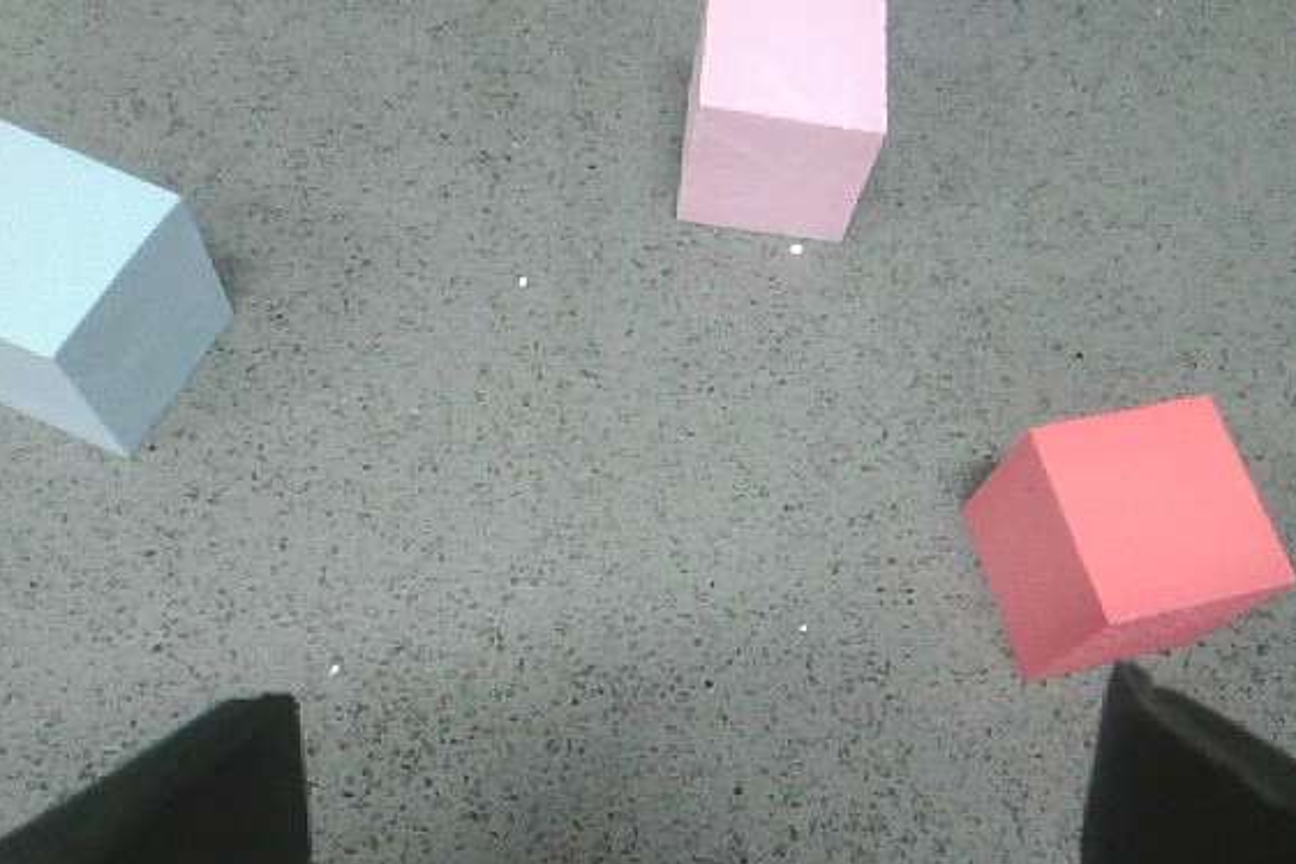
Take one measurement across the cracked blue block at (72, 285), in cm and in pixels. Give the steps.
Real size ≈ 7.9 cm
Edges: (18, 408), (123, 173)
Size in pixels = √((123 - 18)² + (408 - 173)²) = 257 px
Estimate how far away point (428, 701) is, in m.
0.336
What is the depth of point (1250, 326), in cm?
43.1
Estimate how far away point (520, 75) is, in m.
0.437
